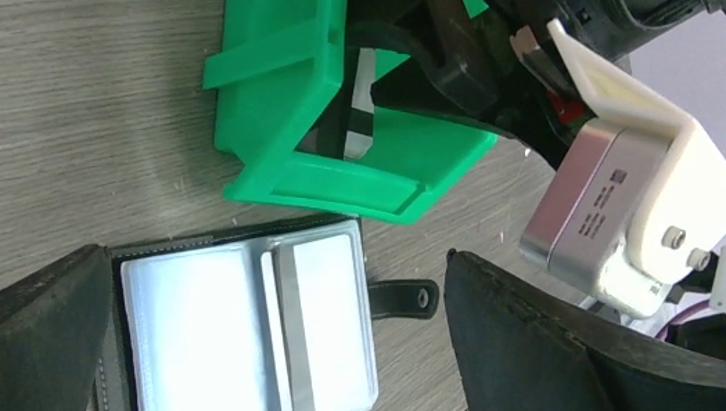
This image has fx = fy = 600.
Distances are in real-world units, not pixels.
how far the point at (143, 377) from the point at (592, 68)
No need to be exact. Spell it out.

Eighteen centimetres.

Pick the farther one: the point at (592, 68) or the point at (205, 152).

The point at (205, 152).

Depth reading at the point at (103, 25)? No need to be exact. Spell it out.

Twenty-two centimetres.

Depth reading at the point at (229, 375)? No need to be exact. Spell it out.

Twenty-five centimetres.

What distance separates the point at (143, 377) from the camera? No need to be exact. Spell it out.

Twenty-two centimetres.

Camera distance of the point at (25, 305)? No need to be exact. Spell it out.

Ten centimetres.

